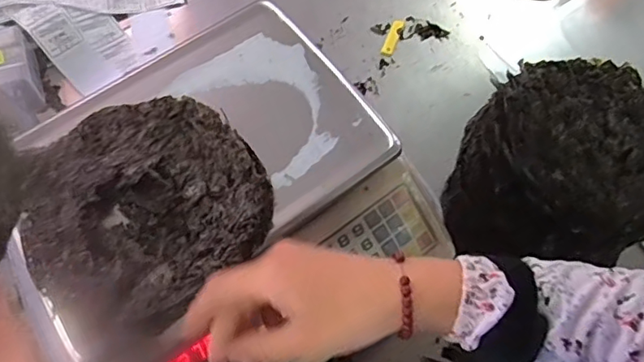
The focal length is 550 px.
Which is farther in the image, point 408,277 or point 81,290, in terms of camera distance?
point 81,290

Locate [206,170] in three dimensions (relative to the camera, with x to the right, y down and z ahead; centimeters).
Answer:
(-10.1, -1.0, 48.4)

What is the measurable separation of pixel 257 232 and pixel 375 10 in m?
0.62

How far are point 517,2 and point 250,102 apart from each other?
59.7cm

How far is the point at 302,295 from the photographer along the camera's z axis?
32.5 centimetres

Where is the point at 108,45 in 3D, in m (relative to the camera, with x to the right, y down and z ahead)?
(-0.363, -0.230, 0.916)

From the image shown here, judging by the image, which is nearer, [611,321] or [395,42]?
[611,321]

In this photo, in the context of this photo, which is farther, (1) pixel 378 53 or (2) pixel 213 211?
(1) pixel 378 53

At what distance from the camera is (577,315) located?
322 mm

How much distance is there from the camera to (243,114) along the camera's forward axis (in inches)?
28.04

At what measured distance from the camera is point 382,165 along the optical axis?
51.3 centimetres

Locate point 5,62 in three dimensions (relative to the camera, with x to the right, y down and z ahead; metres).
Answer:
(-0.490, -0.185, 0.838)

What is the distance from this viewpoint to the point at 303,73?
1.765 ft

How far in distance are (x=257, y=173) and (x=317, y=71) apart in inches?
5.02

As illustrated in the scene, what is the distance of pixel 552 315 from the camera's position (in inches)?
12.83

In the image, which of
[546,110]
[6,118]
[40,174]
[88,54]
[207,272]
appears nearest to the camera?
[207,272]

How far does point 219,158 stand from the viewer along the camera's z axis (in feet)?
1.60

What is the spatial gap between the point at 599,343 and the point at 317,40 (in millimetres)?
719

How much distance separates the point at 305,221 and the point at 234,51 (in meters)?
0.19

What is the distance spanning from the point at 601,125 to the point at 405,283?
1.227 ft

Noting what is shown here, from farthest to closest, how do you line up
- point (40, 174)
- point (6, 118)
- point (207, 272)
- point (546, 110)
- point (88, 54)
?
point (88, 54), point (6, 118), point (546, 110), point (40, 174), point (207, 272)

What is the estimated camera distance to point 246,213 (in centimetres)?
45.7

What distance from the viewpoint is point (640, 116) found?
591 millimetres
